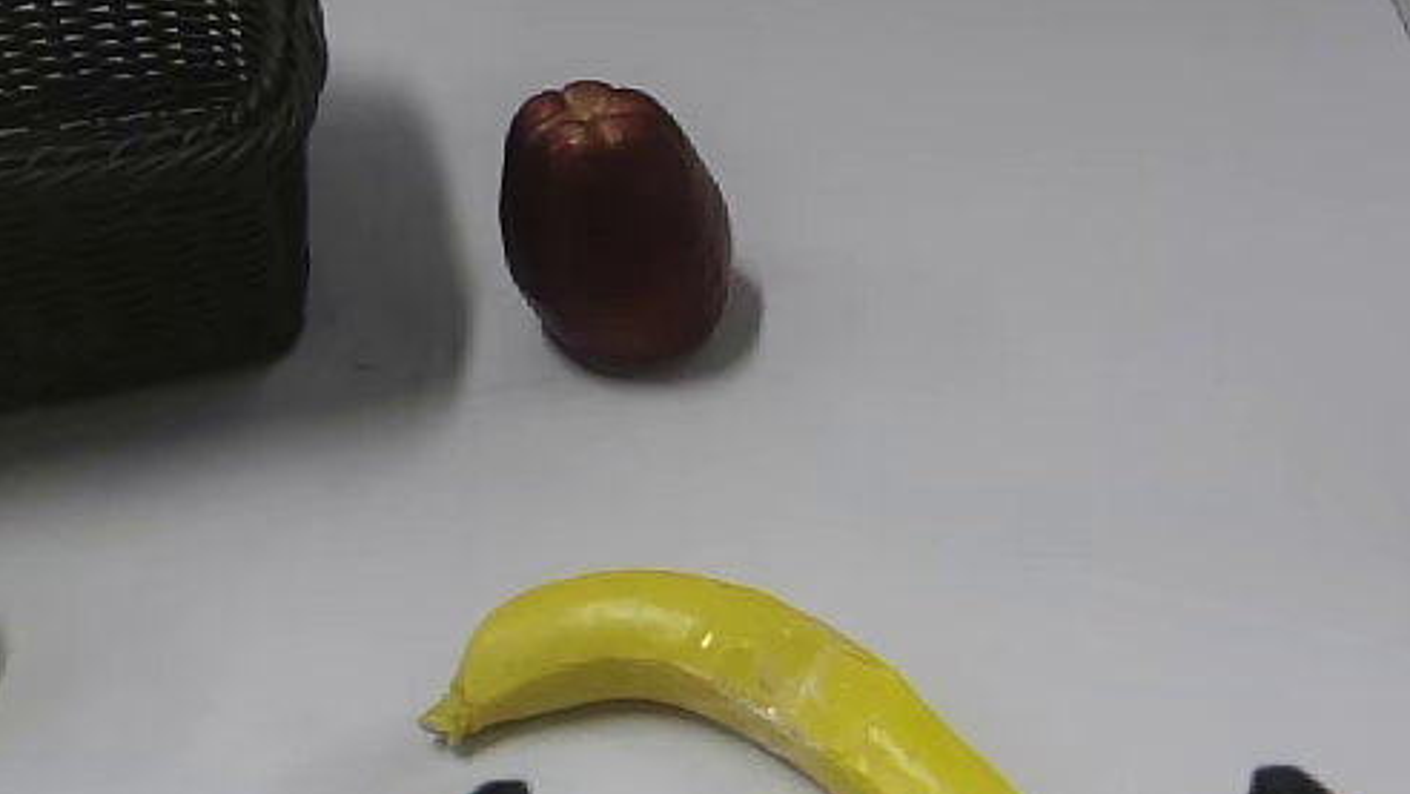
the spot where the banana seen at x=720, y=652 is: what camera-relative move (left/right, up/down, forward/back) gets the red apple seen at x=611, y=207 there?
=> Right by 0.038m, down by 0.125m, back by 0.049m
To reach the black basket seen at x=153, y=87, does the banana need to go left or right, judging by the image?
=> Left
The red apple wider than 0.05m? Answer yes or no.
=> Yes
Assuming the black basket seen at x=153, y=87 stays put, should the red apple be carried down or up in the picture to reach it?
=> Up
